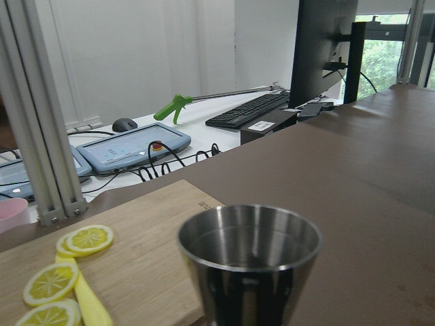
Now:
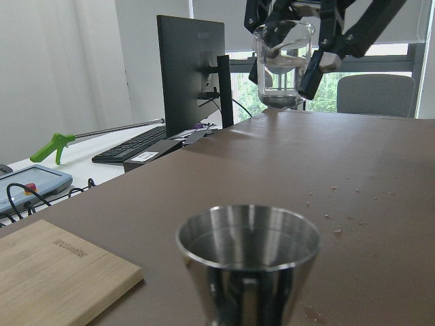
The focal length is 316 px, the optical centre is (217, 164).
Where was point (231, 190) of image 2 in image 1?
[366, 175]
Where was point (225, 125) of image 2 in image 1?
[347, 100]
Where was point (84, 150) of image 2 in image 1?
[197, 112]
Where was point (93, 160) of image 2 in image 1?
[207, 123]
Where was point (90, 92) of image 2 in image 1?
[198, 53]
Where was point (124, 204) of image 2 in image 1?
[253, 174]
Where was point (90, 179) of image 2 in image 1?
[213, 144]
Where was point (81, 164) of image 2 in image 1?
[195, 125]
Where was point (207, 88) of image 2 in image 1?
[334, 58]
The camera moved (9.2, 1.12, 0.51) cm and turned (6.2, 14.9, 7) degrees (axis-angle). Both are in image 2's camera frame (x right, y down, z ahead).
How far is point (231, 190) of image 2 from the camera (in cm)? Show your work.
Match in image 1: (366, 175)
Lens distortion: small
With the camera's turn undone = (366, 175) rotated by (-6.2, -14.9, -7) degrees = (278, 195)
Disparity in x = 278 − 231 = 47 px
Pixels from centre = 278 − 217 = 61 px
Depth = (focal length × move right − pixels from centre × move ahead) / disparity = (316 × 9.2 − 61 × 0.51) / 47 = (2907.2 − 31.11) / 47 = 2876.09 / 47 = 61.2 cm
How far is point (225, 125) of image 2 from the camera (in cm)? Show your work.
Match in image 1: (347, 100)
Lens distortion: small
With the camera's turn undone = (347, 100) rotated by (-6.2, -14.9, -7) degrees = (251, 129)
Disparity in x = 251 − 225 = 26 px
Pixels from centre = 251 − 217 = 34 px
Depth = (focal length × move right − pixels from centre × move ahead) / disparity = (316 × 9.2 − 34 × 0.51) / 26 = (2907.2 − 17.34) / 26 = 2889.86 / 26 = 111.1 cm
